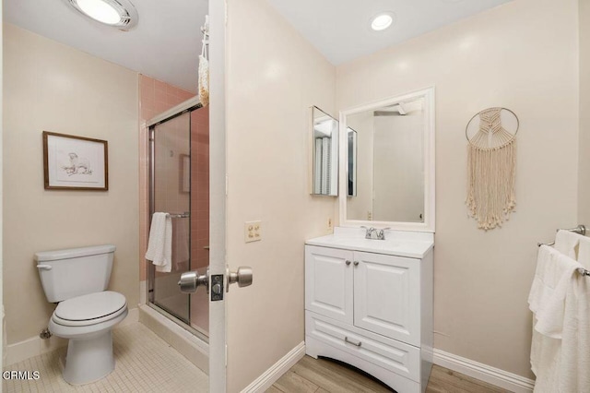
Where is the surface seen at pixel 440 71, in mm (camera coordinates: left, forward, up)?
(-1056, 1703, 908)

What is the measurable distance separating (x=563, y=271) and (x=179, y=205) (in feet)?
7.36

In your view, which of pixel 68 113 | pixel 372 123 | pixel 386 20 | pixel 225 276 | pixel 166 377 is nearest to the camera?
pixel 225 276

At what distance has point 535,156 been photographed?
1.41 meters

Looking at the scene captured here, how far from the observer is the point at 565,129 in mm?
1336

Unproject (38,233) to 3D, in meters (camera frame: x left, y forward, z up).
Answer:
(0.78, 0.72, -0.11)

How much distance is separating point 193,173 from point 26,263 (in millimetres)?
1287

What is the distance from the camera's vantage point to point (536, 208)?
141cm

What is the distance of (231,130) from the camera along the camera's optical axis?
4.22 feet

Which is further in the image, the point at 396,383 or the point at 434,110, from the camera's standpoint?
the point at 434,110

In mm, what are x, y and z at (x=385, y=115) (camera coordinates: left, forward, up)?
(-755, 1948, 671)

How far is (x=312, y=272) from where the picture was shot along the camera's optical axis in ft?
5.74

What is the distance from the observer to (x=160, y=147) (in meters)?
1.54

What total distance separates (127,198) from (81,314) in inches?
20.0

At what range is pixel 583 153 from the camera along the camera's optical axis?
1.26 meters

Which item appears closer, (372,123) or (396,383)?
(396,383)

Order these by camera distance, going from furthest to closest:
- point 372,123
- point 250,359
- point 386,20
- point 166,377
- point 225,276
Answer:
point 372,123
point 386,20
point 250,359
point 166,377
point 225,276

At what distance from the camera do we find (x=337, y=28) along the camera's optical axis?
1.71m

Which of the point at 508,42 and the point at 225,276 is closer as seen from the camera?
the point at 225,276

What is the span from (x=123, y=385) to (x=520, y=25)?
2.84 metres

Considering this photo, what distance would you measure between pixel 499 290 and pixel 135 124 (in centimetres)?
226

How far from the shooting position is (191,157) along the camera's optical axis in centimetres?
195

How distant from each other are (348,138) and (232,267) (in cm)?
149
